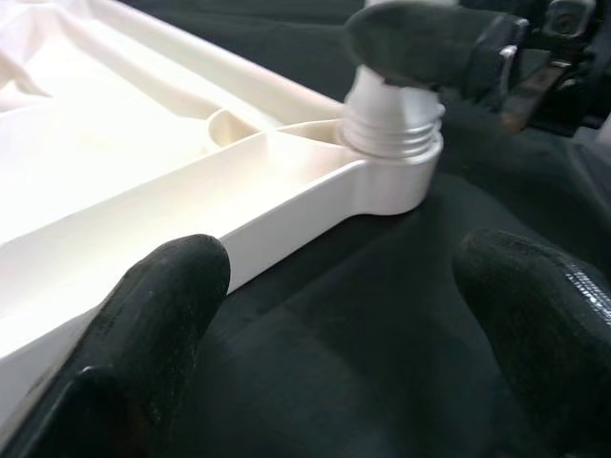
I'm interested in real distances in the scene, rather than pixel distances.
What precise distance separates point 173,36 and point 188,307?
148 mm

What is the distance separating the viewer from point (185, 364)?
6.5 cm

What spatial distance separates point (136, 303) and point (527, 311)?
6.0cm

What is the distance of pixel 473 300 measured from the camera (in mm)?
81

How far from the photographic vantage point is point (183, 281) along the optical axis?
67 mm

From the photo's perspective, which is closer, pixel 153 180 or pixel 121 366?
pixel 121 366

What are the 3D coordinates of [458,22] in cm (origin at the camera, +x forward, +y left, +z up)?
(6.4, -2.5, 3.4)

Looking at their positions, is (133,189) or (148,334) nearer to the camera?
(148,334)

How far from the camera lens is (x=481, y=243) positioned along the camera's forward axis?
79 mm

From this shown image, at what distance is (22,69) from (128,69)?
0.120 ft

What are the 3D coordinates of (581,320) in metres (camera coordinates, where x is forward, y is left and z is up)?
(0.052, -0.037, -0.012)

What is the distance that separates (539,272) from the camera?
0.062 meters

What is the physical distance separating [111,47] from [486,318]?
0.175m

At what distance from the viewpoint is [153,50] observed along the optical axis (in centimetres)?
18.7

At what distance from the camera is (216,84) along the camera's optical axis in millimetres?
162

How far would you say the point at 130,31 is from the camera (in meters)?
0.196

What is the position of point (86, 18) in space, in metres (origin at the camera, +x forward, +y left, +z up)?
(0.216, 0.123, 0.118)

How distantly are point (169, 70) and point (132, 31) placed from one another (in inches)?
1.65

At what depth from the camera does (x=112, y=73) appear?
168 mm

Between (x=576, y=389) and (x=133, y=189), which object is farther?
(x=133, y=189)
